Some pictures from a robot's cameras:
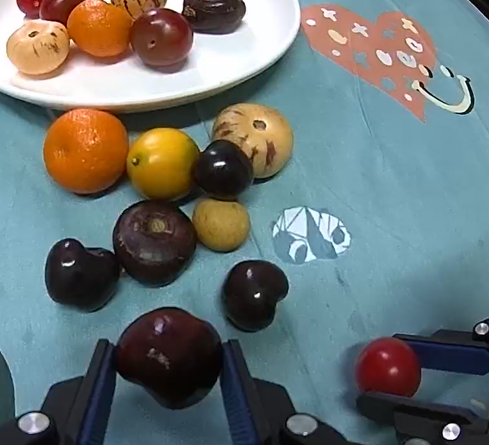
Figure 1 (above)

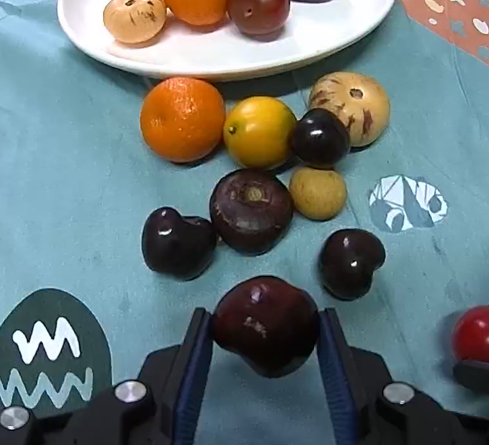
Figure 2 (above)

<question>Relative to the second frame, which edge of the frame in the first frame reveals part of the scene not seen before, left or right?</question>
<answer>right</answer>
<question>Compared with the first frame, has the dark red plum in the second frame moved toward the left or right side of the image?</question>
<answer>right</answer>
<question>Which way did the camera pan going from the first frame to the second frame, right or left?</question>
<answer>left</answer>
